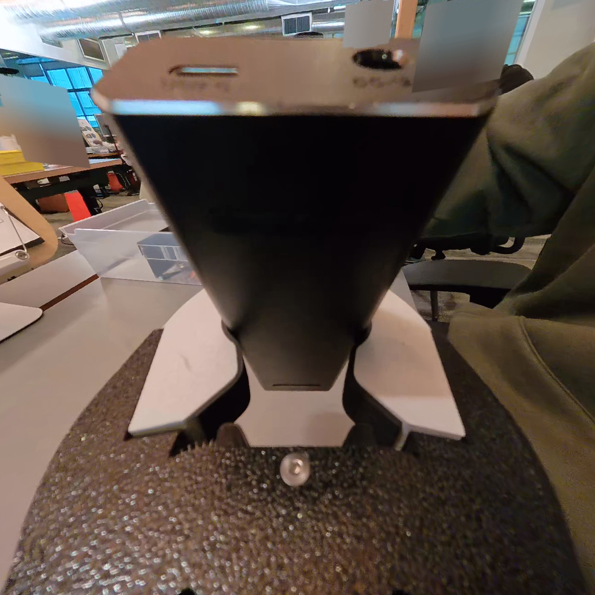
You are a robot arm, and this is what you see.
depth order the black USB hub at (299, 200) vs the spot at (478, 195) - farther: the spot at (478, 195)
the spot at (519, 187)/the spot at (501, 266) closer to camera: the spot at (519, 187)
lens-to-spot at (289, 307) distance: 7.0 centimetres
farther from camera (the spot at (534, 234) vs the spot at (200, 483)): the spot at (534, 234)
the spot at (406, 19) distance to camera: 307.9 centimetres
Distance (the black USB hub at (299, 200), the spot at (478, 195)): 36.2 centimetres
line length the spot at (200, 483) to the spot at (534, 234): 43.0 centimetres
